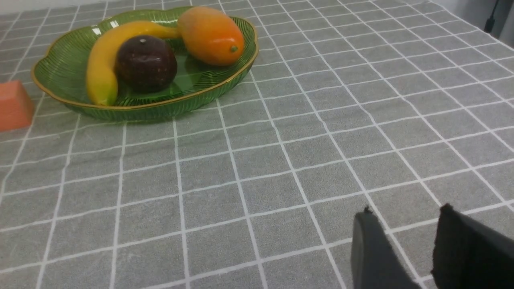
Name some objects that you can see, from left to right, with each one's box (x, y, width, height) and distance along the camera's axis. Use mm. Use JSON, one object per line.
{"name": "orange block", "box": [0, 80, 34, 51], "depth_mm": 363}
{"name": "green bowl", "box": [32, 6, 227, 115], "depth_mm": 416}
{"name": "yellow banana", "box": [86, 20, 93, 86], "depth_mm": 381}
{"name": "dark purple fruit", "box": [115, 35, 62, 58], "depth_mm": 390}
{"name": "orange papaya", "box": [177, 6, 67, 60], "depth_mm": 409}

